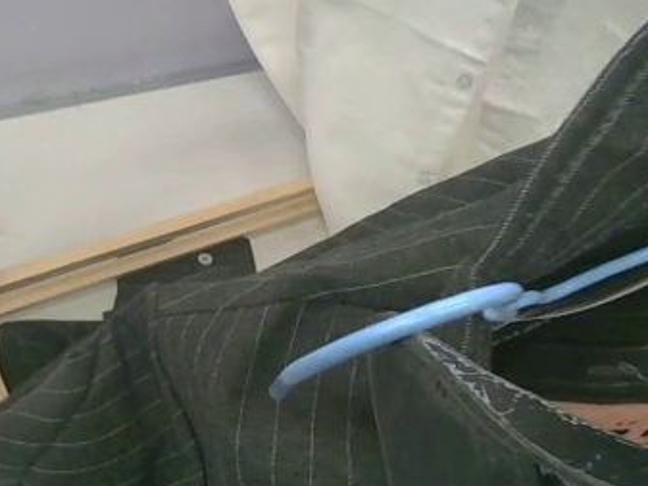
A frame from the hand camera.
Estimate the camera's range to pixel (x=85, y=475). About 32.9 cm
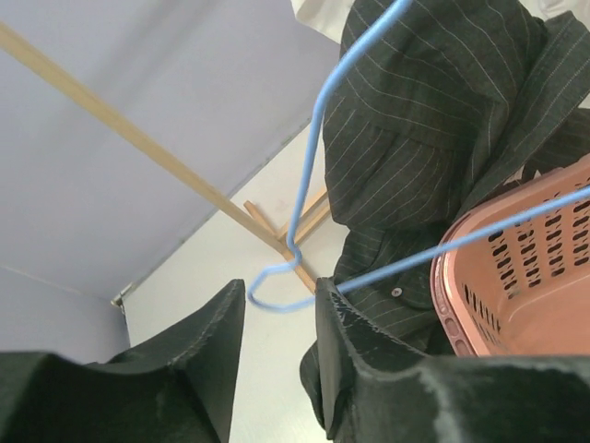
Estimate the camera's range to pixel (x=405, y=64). About 20.2 cm
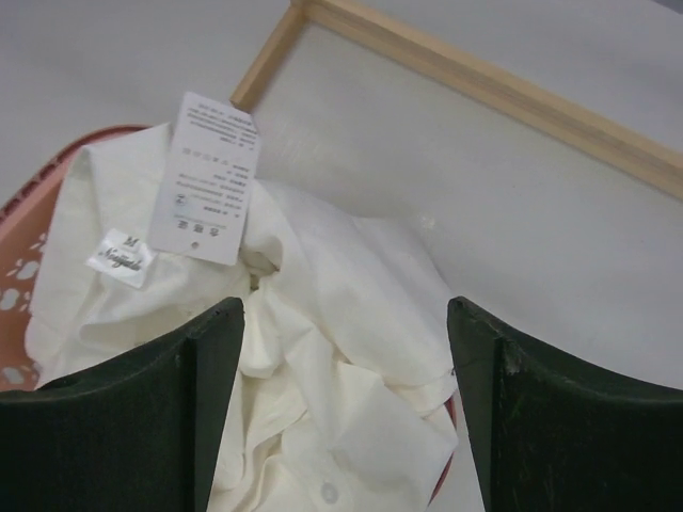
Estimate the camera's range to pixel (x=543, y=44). About 44.4 cm
